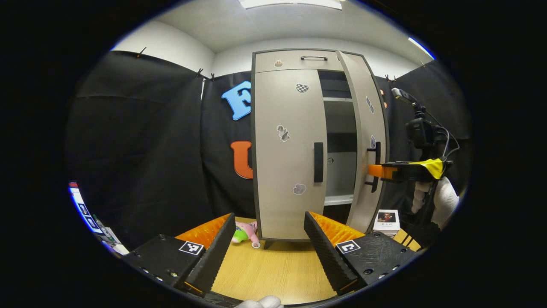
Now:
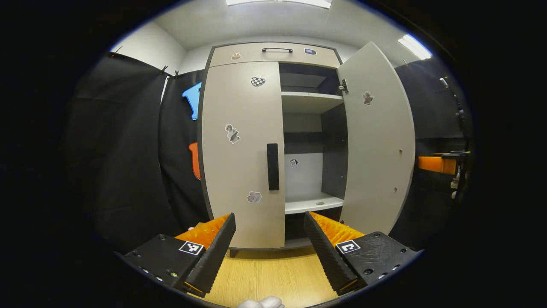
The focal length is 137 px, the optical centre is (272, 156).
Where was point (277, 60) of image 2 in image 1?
[316, 68]
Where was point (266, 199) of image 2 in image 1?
[309, 190]
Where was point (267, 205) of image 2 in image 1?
[310, 197]
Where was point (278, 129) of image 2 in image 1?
[323, 130]
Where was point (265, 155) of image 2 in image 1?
[312, 153]
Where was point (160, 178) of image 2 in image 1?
[200, 173]
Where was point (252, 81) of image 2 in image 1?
[297, 87]
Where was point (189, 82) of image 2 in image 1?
[227, 84]
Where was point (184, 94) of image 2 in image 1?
[224, 96]
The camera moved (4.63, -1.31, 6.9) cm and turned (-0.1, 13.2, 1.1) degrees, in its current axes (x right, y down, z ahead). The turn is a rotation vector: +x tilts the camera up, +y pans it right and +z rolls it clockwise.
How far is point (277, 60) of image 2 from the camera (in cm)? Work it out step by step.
In image 1: (316, 68)
Lens distortion: too large to triangulate
Estimated depth ≈ 35.8 cm
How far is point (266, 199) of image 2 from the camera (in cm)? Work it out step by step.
In image 1: (309, 190)
Lens distortion: too large to triangulate
Estimated depth ≈ 40.4 cm
